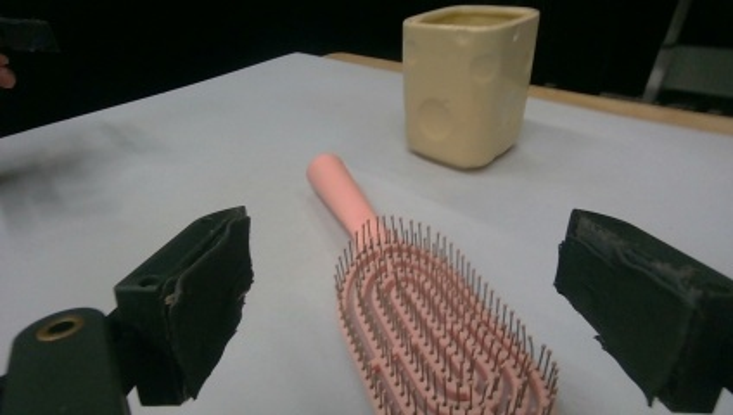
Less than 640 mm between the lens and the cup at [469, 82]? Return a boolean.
true
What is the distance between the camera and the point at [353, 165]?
330 mm
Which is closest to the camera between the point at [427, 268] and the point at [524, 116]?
the point at [427, 268]
